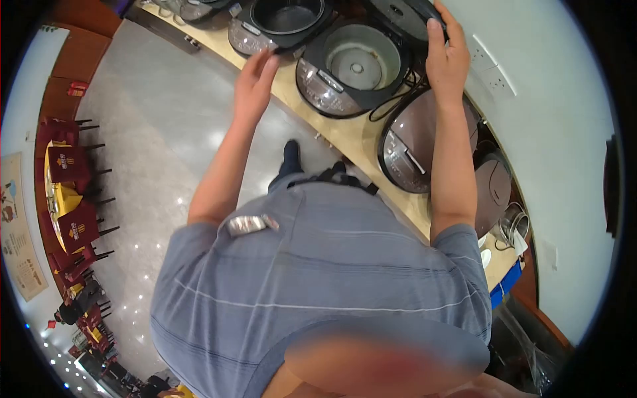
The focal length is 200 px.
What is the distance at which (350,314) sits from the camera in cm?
16.1

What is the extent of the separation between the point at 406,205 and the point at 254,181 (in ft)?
3.40

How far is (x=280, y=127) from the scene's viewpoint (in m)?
1.38

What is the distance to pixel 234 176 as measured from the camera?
15.19 inches

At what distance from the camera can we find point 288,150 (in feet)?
4.45

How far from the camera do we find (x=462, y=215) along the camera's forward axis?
28.1 centimetres

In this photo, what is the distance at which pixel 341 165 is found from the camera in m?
1.38

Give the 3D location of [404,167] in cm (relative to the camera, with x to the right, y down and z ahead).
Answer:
(22.0, -4.4, 43.0)

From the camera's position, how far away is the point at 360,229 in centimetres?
27.0

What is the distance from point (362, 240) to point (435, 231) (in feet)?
0.63

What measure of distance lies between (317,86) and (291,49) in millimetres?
148

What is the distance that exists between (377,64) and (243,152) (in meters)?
0.46

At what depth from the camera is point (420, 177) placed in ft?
1.42

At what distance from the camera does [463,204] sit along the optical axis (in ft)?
0.90

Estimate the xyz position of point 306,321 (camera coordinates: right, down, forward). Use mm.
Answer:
(-2, 121, 156)

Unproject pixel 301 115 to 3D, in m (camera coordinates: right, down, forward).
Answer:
(-0.021, -0.219, 0.598)

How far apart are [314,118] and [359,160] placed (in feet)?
0.61
